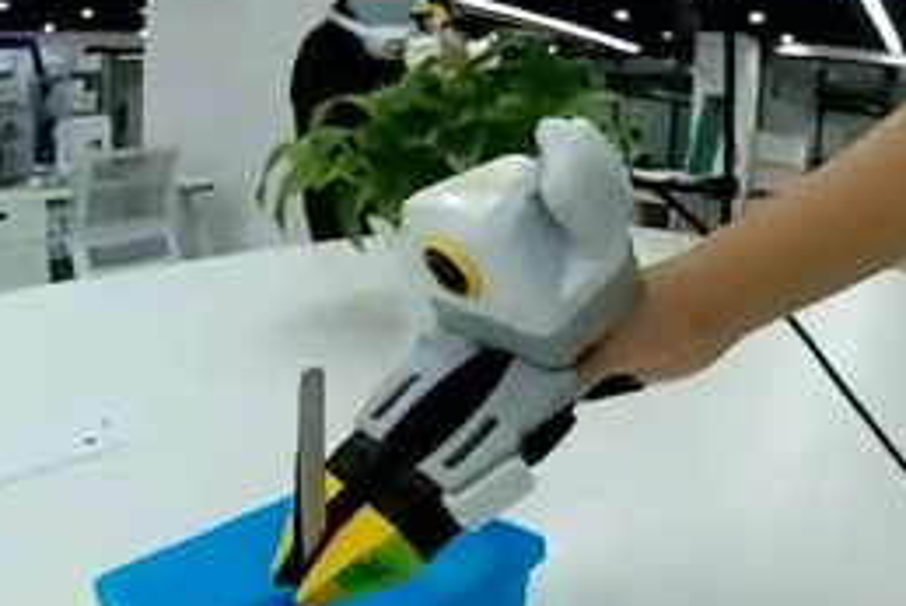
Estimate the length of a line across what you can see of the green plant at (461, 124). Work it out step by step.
Actual span ≈ 38.6 cm
Edges: (264, 191), (595, 79)
Span in pixels = √((595 − 264)² + (191 − 79)²) = 349 px
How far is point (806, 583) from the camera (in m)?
0.366
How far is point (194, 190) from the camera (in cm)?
296.4
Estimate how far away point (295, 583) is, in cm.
27.2
